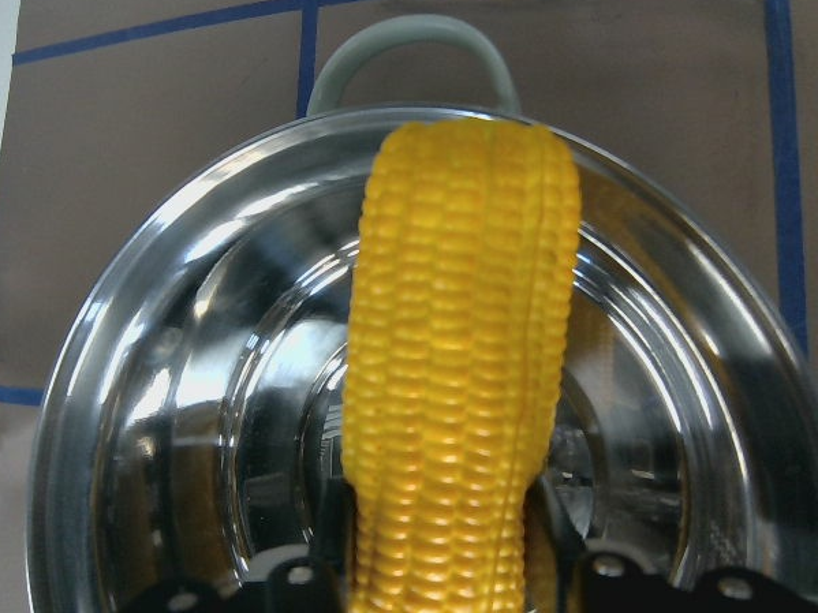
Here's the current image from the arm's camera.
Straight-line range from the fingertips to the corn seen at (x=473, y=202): 7.9 centimeters.
